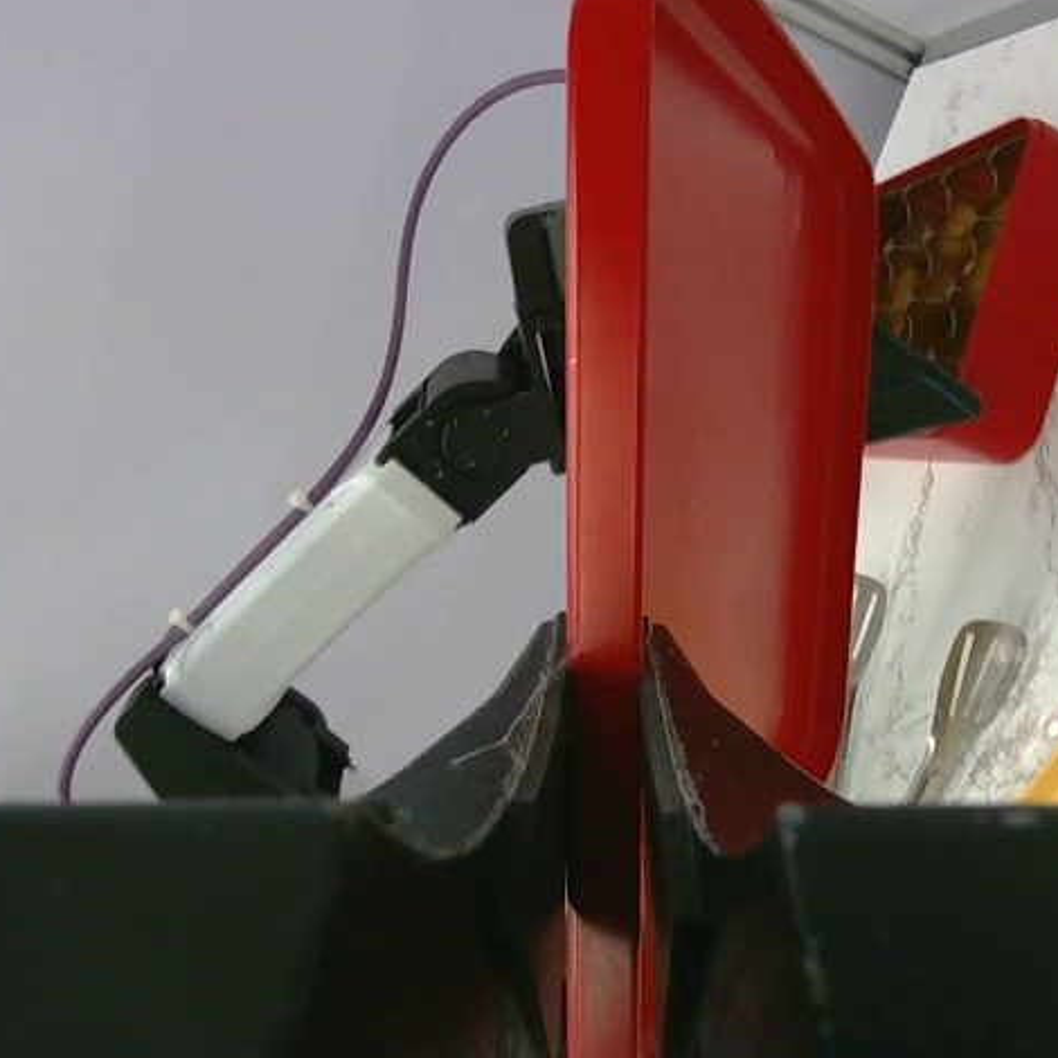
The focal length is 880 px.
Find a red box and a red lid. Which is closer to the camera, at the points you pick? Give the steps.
Red box: at (991, 226), depth ≈ 48.2 cm
Red lid: at (721, 181), depth ≈ 18.4 cm
Depths: 18.4 < 48.2
Answer: red lid
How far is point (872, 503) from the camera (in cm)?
61.8
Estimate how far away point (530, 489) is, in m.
0.843
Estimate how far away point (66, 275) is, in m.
0.707
